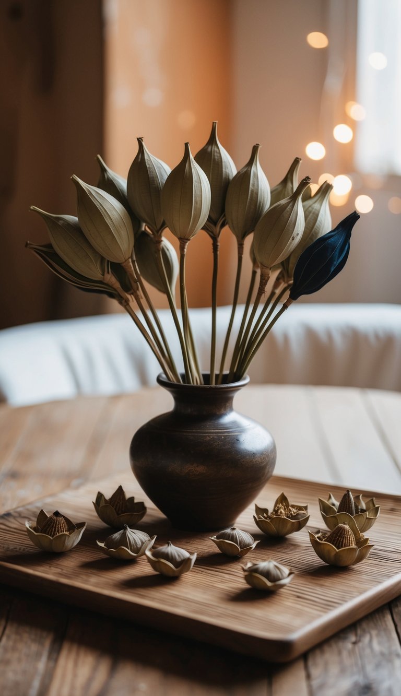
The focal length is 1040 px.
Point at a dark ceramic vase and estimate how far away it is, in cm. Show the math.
Pixel: (202, 457)
Edge pixels: (203, 530), (204, 376)
Size in the image = √((204 - 203)² + (530 - 376)²) = 154 px
True size ≈ 16.8 cm
Depth = focal length × true size / size in the image = 1040 × 16.8 / 154 = 113.5 cm
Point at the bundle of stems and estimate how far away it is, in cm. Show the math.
Pixel: (188, 208)
Edge pixels: (26, 244), (346, 252)
Size in the image = √((346 - 26)² + (252 - 244)²) = 320 px
True size ≈ 34.5 cm
Depth = focal length × true size / size in the image = 1040 × 34.5 / 320 = 112.1 cm
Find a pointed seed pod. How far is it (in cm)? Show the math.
Pixel: (216, 173)
Edge pixels: (214, 121), (216, 223)
Size in the image = √((216 - 214)² + (223 - 121)²) = 102 px
True size ≈ 11.1 cm
Depth = focal length × true size / size in the image = 1040 × 11.1 / 102 = 113.2 cm
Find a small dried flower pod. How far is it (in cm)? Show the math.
Pixel: (341, 544)
Edge pixels: (310, 543), (373, 545)
Size in the image = √((373 - 310)² + (545 - 543)²) = 63 px
True size ≈ 6.3 cm
Depth = focal length × true size / size in the image = 1040 × 6.3 / 63 = 104.0 cm
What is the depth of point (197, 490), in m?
1.115
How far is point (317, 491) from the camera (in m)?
1.308
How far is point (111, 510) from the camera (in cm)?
114.4
